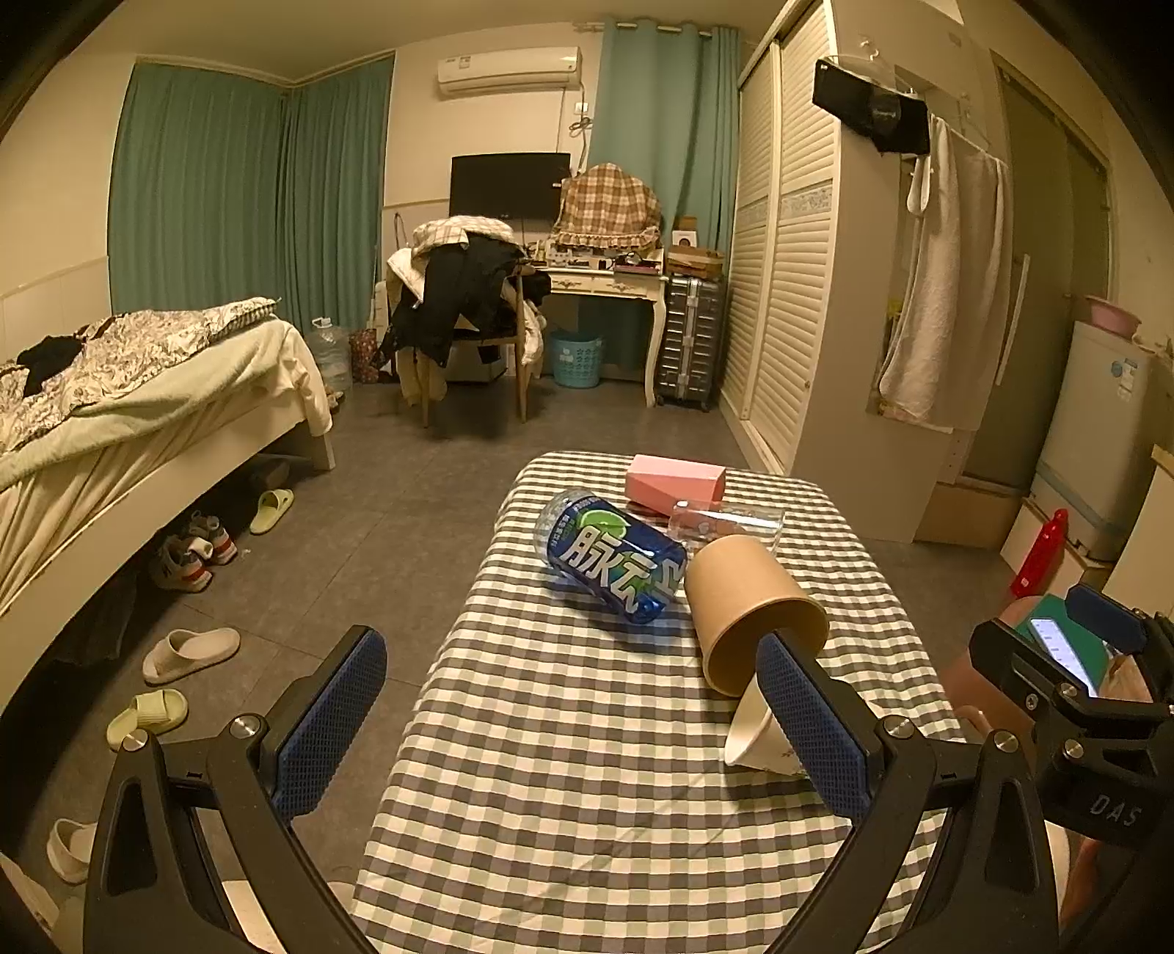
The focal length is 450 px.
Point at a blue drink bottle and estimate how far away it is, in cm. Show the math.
Location: (596, 544)
Edge pixels: (586, 588), (632, 515)
Size in pixels = sqrt((632 - 586)^2 + (588 - 515)^2) = 86 px
Real size: about 6.3 cm
Distance from the camera = focal length * real size / size in pixels = 450 * 6.3 / 86 = 33.0 cm
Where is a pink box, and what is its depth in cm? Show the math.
Location: (658, 481)
Edge pixels: (626, 481), (723, 494)
Size in pixels = sqrt((723 - 626)^2 + (494 - 481)^2) = 98 px
Real size: about 9.8 cm
Distance from the camera = focal length * real size / size in pixels = 450 * 9.8 / 98 = 45.0 cm
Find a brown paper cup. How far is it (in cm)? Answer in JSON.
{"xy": [739, 594], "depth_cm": 24.9}
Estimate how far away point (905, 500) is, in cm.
123.2
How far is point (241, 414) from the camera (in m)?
1.031
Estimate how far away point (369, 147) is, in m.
2.142
